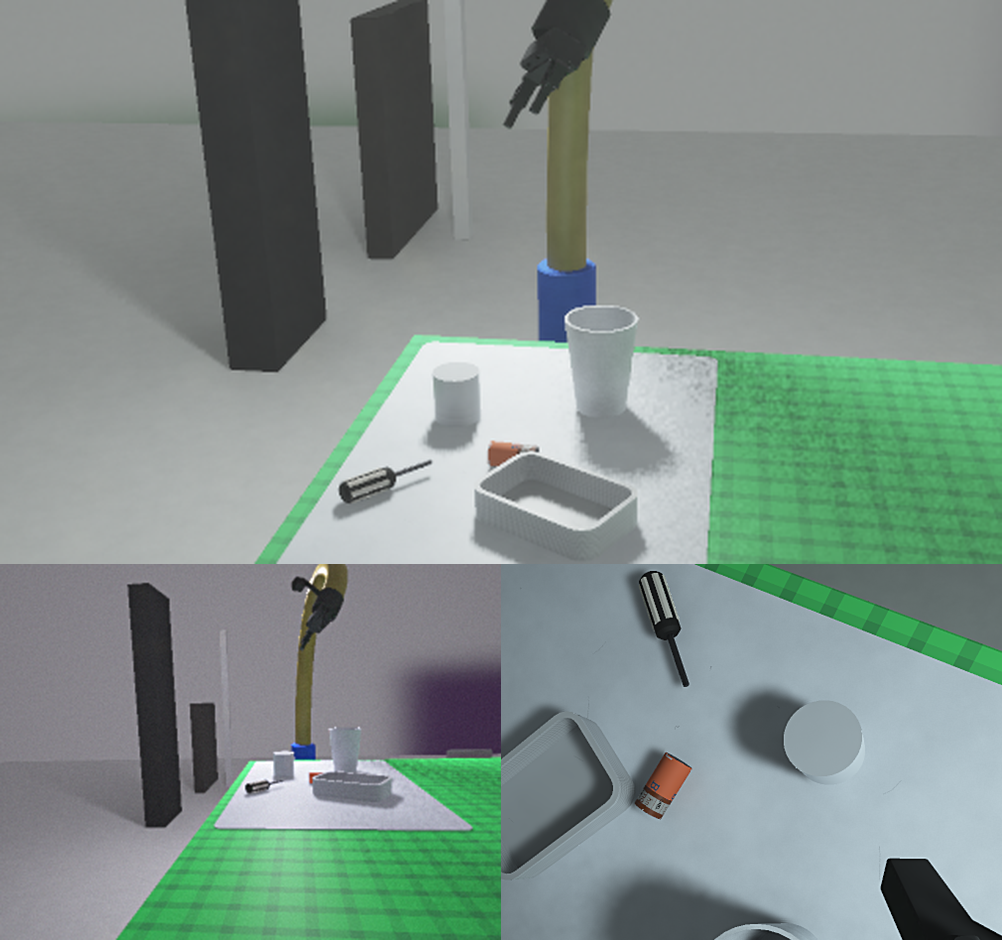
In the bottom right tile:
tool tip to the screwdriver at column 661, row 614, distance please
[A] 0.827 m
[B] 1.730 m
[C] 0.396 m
[C]
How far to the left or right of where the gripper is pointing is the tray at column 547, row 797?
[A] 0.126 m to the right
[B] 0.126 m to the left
[B]
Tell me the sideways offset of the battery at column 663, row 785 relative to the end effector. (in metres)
0.019 m to the left
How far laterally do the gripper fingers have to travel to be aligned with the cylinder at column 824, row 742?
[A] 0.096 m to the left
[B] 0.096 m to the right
[B]
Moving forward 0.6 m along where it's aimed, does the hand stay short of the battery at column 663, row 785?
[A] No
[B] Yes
[A]
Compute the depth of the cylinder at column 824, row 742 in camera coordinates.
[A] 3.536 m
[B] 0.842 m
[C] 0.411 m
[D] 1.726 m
[C]
